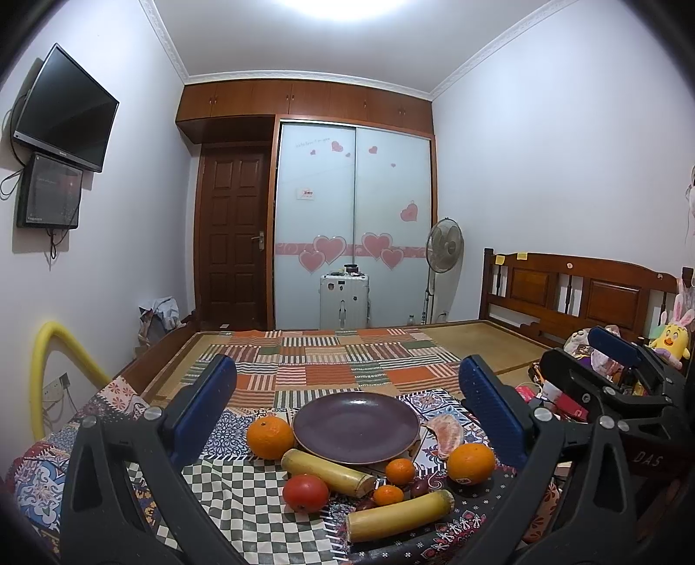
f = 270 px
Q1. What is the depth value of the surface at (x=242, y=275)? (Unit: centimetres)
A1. 272.8 cm

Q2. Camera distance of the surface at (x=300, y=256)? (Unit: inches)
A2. 89.1 in

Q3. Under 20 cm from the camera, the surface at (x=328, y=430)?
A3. No

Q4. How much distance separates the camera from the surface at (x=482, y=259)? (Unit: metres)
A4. 1.828 m

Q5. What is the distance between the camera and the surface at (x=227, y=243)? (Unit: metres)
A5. 2.658 m

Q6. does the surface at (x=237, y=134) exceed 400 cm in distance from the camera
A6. No

